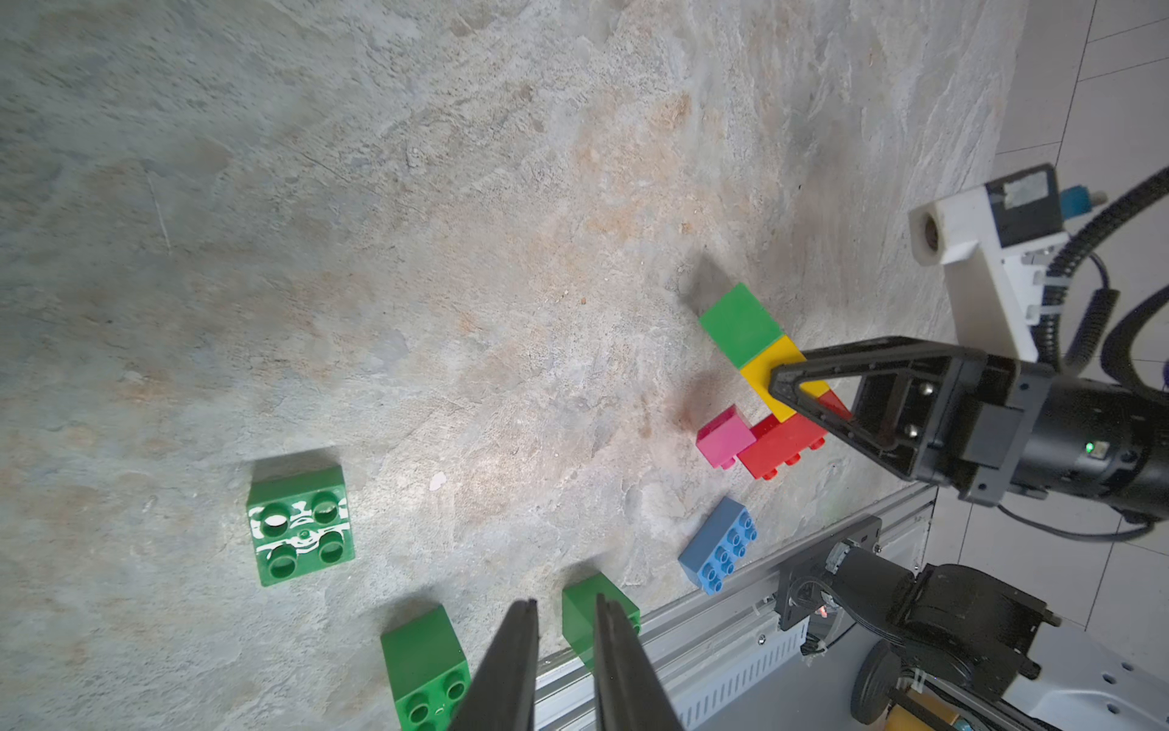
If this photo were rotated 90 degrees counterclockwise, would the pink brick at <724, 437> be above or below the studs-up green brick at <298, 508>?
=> above
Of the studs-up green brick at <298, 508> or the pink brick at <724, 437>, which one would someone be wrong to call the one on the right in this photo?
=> the studs-up green brick
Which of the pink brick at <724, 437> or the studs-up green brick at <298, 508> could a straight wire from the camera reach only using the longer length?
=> the pink brick
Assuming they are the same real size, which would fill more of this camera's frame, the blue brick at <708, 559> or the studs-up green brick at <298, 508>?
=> the studs-up green brick
